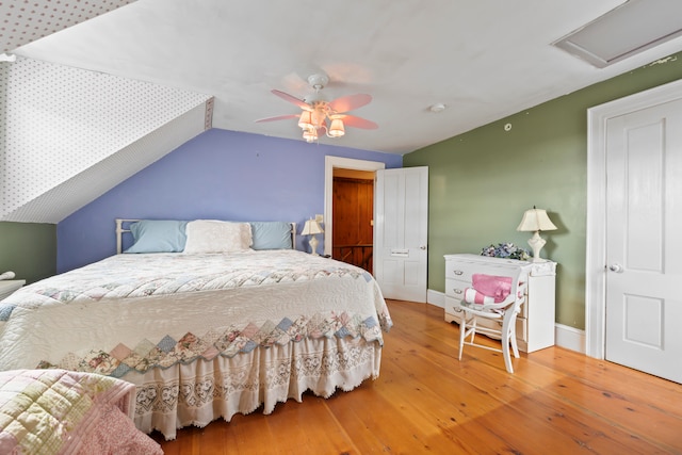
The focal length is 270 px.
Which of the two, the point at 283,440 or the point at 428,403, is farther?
the point at 428,403

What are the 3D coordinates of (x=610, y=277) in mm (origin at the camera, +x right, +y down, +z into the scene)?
(2244, 418, 2287)

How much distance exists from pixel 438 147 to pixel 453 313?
233cm

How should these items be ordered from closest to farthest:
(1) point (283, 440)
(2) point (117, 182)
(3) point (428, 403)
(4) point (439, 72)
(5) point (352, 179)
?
(1) point (283, 440), (3) point (428, 403), (4) point (439, 72), (2) point (117, 182), (5) point (352, 179)

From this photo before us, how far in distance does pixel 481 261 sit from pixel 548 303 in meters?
0.67

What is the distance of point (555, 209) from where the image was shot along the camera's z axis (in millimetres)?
2650

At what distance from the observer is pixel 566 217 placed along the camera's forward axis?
8.43ft

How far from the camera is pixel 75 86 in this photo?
211 cm

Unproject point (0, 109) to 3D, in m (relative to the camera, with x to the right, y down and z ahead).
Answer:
(-2.37, -0.82, 1.91)

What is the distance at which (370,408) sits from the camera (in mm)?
1695

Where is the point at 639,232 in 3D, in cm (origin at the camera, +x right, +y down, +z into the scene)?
(233, 4, 214)

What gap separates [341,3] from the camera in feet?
4.96

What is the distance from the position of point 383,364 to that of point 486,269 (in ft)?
4.67

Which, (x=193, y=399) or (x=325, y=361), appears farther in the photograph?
(x=325, y=361)

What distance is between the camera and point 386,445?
54.9 inches

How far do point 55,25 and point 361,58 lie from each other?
1.64 metres

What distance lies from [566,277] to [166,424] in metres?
3.27

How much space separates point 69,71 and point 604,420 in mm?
4289

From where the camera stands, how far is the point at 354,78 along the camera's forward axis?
88.2 inches

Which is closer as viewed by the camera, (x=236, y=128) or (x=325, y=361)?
(x=325, y=361)

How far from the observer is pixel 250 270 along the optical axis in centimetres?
175

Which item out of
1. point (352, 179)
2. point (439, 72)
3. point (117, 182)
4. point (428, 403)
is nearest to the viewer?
point (428, 403)

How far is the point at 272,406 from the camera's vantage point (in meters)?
1.62
